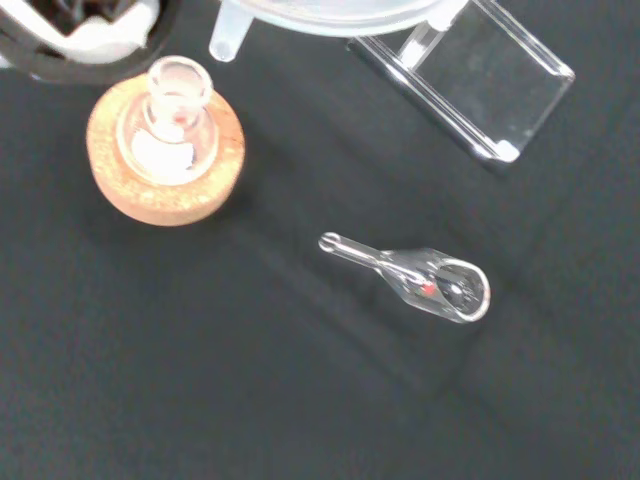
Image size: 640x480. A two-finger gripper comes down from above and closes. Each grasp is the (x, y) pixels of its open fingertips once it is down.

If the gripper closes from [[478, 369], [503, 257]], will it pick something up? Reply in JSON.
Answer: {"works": false, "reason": "slips"}

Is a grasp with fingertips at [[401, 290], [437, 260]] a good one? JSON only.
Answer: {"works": false, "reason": "too_narrow"}

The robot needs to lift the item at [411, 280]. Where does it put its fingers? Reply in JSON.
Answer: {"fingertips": [[409, 326], [437, 240]]}

